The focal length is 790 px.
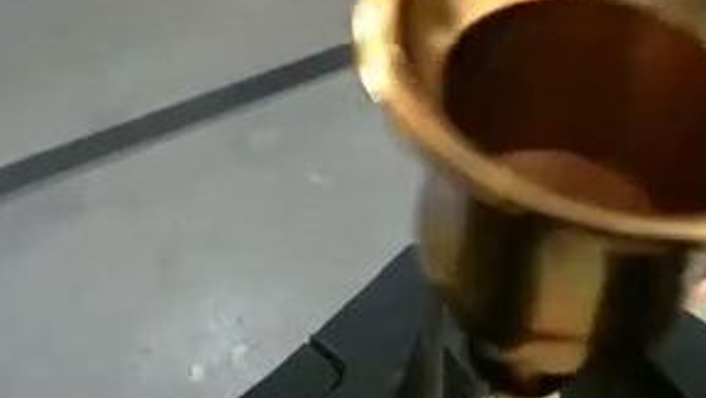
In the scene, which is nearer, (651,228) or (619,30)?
(651,228)

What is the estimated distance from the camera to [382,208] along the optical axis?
1.51 m

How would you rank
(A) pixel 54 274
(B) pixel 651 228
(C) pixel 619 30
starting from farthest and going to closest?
1. (A) pixel 54 274
2. (C) pixel 619 30
3. (B) pixel 651 228

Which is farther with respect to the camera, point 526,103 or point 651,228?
point 526,103

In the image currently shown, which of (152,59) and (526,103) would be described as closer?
(526,103)

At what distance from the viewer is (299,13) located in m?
1.87

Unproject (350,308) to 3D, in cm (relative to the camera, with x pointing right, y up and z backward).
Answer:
(0.0, -1.1, -8.4)

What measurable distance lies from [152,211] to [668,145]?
151.3 centimetres

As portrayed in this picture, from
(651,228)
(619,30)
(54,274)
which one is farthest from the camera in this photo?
(54,274)

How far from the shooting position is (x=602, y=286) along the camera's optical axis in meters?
0.06

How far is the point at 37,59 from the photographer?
1.80 m

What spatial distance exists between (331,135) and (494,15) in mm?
1554

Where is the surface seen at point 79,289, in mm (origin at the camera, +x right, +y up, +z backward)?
(-471, -154, -1439)

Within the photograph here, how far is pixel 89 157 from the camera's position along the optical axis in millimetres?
1621

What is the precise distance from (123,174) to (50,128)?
0.712ft

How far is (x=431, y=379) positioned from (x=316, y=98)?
163.0 cm

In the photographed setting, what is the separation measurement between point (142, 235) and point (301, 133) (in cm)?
37.0

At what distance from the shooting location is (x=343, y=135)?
1627 mm

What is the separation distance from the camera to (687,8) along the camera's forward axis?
0.07m

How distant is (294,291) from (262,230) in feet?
0.49

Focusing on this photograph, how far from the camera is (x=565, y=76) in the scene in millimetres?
83

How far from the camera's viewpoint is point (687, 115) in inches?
3.01

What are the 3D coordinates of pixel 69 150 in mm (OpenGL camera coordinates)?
(-562, 101, -1637)
